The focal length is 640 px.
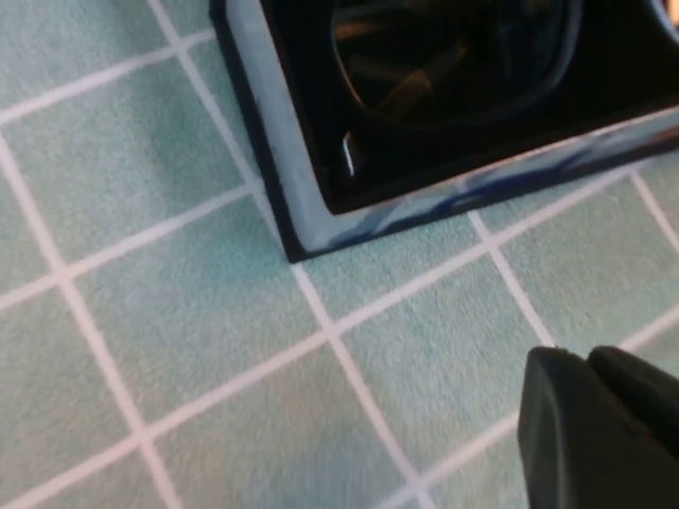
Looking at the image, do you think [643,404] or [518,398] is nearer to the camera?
[643,404]

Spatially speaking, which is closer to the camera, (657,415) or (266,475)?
(657,415)

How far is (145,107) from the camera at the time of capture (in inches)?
6.14

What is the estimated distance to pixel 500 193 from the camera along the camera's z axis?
161mm

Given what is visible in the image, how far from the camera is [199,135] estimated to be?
0.157m

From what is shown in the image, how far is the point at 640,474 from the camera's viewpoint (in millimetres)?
70

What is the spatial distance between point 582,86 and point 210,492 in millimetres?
120

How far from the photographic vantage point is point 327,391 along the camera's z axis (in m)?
0.149

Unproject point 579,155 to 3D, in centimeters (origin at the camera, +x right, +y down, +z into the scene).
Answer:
(5.8, -2.7, 15.4)

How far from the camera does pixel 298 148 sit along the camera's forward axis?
129 mm

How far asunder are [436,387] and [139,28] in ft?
0.374

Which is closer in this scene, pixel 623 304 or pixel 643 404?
pixel 643 404

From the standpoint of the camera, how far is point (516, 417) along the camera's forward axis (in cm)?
15.6

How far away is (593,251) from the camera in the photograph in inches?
6.70

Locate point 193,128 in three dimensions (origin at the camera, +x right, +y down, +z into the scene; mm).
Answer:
(-35, -34, 157)

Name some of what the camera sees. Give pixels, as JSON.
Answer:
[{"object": "glasses", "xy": [456, 64]}]

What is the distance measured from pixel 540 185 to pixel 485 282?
0.030 meters

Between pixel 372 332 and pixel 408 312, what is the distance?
11 millimetres
